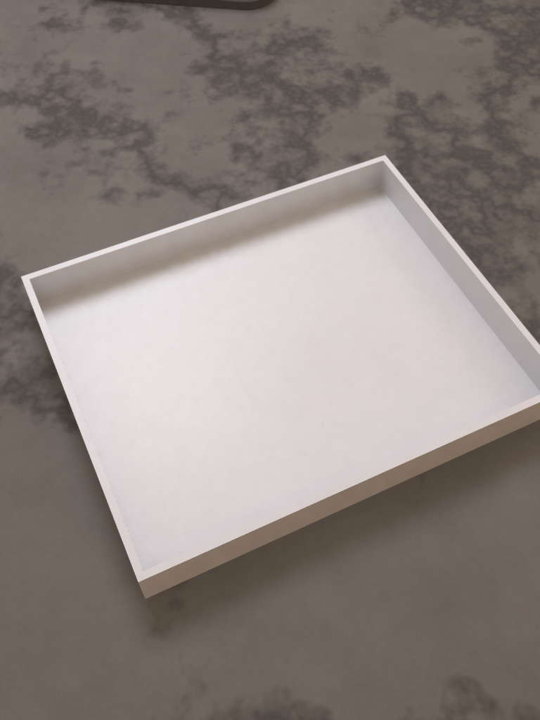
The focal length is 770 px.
In terms of distance to the camera, between the spot at pixel (63,567) and the tray at (278,364) the larger belongs to the tray at (278,364).
The depth of the spot at pixel (342,464) is 373 mm.
Between the spot at pixel (273,466) and the spot at pixel (414,287), the greater distance from the camera belongs to the spot at pixel (414,287).
The spot at pixel (262,310) appears at a camera distance of 424 mm.
The depth of the spot at pixel (489,131) is 512 mm.
Relative to the camera, the spot at pixel (212,565) sits at a depth of 344 mm.
